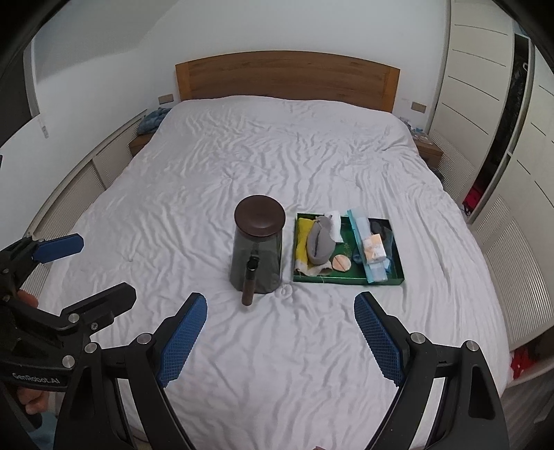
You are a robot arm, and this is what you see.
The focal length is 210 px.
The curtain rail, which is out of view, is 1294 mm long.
Prompt: For this image, determine the depth of the green rectangular tray at (346, 278). Report lengths in metres. Digits only.
Response: 0.530

Prompt: If I'm looking through this camera, how far away is the wrinkled white bedspread at (277, 363)? Report lengths in metres. Digits only.
Response: 0.419

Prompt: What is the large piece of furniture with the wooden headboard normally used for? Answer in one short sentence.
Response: It is normally used for sleeping on.

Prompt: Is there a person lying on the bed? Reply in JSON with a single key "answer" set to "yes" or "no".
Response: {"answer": "no"}

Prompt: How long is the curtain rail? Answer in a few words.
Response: 1294 mm

Prompt: Tell me how far it is between the brown side handle at (249, 288) and the green rectangular tray at (346, 278). Report lengths in metres. Digits only.
Response: 0.255

Prompt: Give me the range from the camera to the spot at pixel (402, 90). Report lengths in metres. Digits only.
Response: 1.369

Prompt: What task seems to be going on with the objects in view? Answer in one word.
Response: Tidying

